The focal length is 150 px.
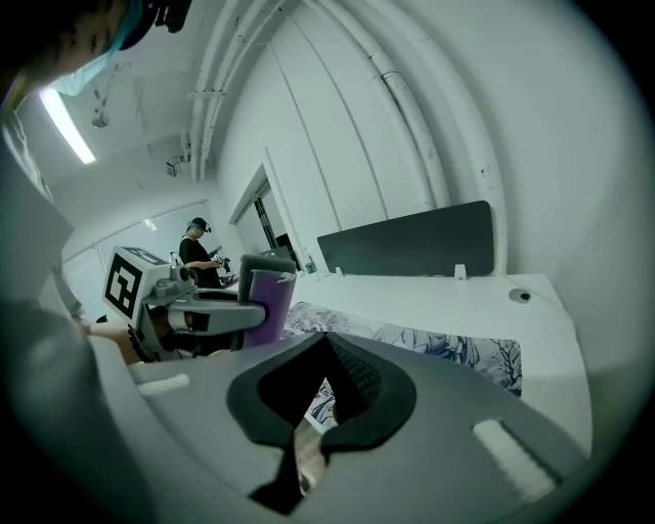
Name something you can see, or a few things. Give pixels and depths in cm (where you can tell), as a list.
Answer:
- person (201, 251)
- cloth (264, 295): 16.1 cm

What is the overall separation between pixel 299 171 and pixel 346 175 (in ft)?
1.267

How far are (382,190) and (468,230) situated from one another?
40.1cm

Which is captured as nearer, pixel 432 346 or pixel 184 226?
pixel 432 346

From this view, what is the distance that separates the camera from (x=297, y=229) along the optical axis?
121.7 cm

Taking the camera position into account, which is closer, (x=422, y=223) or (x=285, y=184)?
(x=422, y=223)

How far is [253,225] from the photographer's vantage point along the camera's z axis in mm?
2203

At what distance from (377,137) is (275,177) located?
0.873 m

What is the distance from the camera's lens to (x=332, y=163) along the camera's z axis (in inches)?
30.32

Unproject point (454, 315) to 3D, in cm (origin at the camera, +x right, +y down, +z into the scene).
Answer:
(33.4, 15.6, 32.5)

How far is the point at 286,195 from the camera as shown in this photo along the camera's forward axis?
3.791 ft

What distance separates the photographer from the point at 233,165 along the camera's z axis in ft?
5.480

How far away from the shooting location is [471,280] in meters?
0.406

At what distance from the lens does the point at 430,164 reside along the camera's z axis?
1.386ft

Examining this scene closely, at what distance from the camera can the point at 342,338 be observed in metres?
0.094

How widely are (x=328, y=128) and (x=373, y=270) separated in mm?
784

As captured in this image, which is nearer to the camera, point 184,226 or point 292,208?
point 292,208

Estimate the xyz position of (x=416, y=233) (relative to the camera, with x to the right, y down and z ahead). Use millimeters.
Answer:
(315, -81, 507)
